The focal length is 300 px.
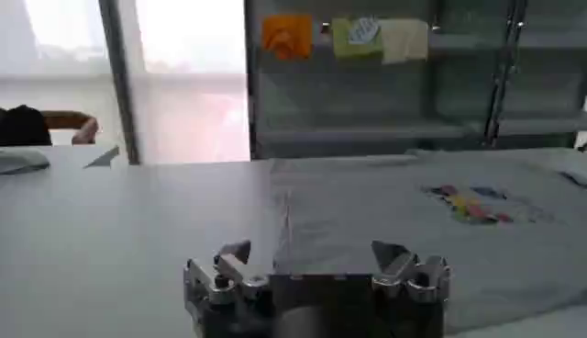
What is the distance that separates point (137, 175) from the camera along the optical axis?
1.955 ft

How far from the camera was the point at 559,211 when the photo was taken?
0.451 meters

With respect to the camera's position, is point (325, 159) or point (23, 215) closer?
point (23, 215)

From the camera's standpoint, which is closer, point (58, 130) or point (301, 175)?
point (301, 175)

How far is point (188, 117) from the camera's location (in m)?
1.705

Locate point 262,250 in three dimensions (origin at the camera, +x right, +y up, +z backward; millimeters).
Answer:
(-38, -92, -361)

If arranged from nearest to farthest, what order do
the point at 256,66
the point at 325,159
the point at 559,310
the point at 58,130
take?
the point at 559,310, the point at 325,159, the point at 256,66, the point at 58,130

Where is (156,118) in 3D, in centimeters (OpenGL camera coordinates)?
(-78.0, 30.4, -170.4)

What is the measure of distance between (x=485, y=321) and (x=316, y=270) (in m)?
0.157

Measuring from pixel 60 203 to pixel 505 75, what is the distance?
4.636 ft

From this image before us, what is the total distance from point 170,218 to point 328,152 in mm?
1244

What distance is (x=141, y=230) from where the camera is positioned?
1.319 feet

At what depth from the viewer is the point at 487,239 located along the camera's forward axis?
381mm

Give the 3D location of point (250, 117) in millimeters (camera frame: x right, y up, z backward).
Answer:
(-217, 277, -1510)

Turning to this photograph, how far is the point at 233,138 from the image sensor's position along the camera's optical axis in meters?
1.759

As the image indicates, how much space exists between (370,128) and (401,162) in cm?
63.7

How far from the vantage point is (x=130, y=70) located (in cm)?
161.9

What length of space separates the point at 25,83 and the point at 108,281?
6.125ft

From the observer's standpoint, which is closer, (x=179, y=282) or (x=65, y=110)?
(x=179, y=282)

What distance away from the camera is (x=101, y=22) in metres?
1.535

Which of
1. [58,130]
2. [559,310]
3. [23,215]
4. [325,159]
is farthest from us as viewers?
[58,130]

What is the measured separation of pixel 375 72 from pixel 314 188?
120.6 centimetres

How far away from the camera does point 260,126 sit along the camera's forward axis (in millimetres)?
1303
